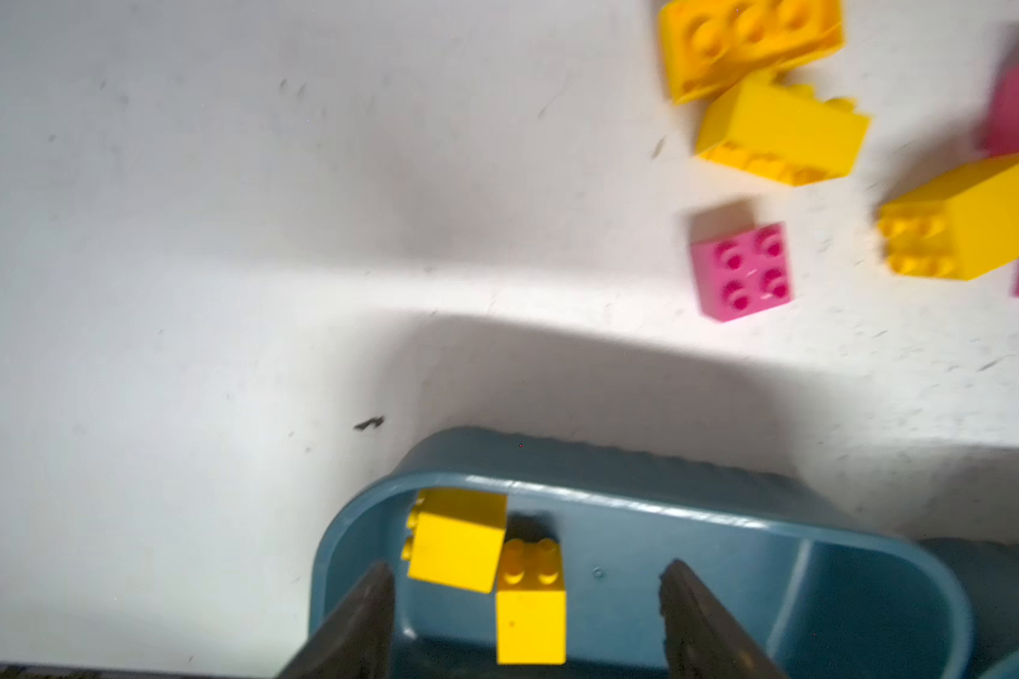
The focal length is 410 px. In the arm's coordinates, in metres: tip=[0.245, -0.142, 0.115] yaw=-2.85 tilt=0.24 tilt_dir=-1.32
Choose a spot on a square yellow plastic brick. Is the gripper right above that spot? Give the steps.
Square yellow plastic brick: at (457, 520)
Where the gripper would land: (520, 483)
Gap right in the picture: about -0.027 m
Gap up in the picture: about -0.037 m
Picture right, in the arm's axes = (cos(yaw), sin(yaw)) = (cos(-2.85), sin(-2.85)) = (-0.958, -0.287)
Picture up, in the arm's axes = (-sin(yaw), cos(yaw)) = (0.287, -0.958)
Move = gap right * picture right + gap up * picture up = -0.027 * (-0.958, -0.287) + (-0.037) * (0.287, -0.958) = (0.015, 0.043) m
Target = tip + move = (0.245, -0.142) + (0.015, 0.043) = (0.260, -0.099) m
Distance to move = sqrt(0.015^2 + 0.043^2) = 0.046 m
Lined up (within 0.02 m)? 0.046 >= 0.02, so no
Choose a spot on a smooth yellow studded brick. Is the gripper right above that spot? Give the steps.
Smooth yellow studded brick: at (773, 133)
Where the gripper would land: (520, 483)
Gap right in the picture: about 0.091 m
Gap up in the picture: about 0.108 m
Picture right, in the arm's axes = (cos(yaw), sin(yaw)) = (cos(-2.85), sin(-2.85)) = (-0.958, -0.287)
Picture up, in the arm's axes = (-sin(yaw), cos(yaw)) = (0.287, -0.958)
Move = gap right * picture right + gap up * picture up = 0.091 * (-0.958, -0.287) + 0.108 * (0.287, -0.958) = (-0.056, -0.130) m
Target = tip + move = (0.245, -0.142) + (-0.056, -0.130) = (0.189, -0.272) m
Distance to move = sqrt((-0.056)^2 + (-0.130)^2) = 0.142 m
Lined up (within 0.02 m)? 0.142 >= 0.02, so no
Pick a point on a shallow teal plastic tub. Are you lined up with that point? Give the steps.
Shallow teal plastic tub: at (852, 607)
Where the gripper would land: (520, 483)
Gap right in the picture: about 0.155 m
Gap up in the picture: about -0.081 m
Picture right, in the arm's axes = (cos(yaw), sin(yaw)) = (cos(-2.85), sin(-2.85)) = (-0.958, -0.287)
Picture up, in the arm's axes = (-sin(yaw), cos(yaw)) = (0.287, -0.958)
Move = gap right * picture right + gap up * picture up = 0.155 * (-0.958, -0.287) + (-0.081) * (0.287, -0.958) = (-0.172, 0.033) m
Target = tip + move = (0.245, -0.142) + (-0.172, 0.033) = (0.073, -0.109) m
Distance to move = sqrt((-0.172)^2 + 0.033^2) = 0.175 m
Lined up (within 0.02 m)? 0.175 >= 0.02, so no
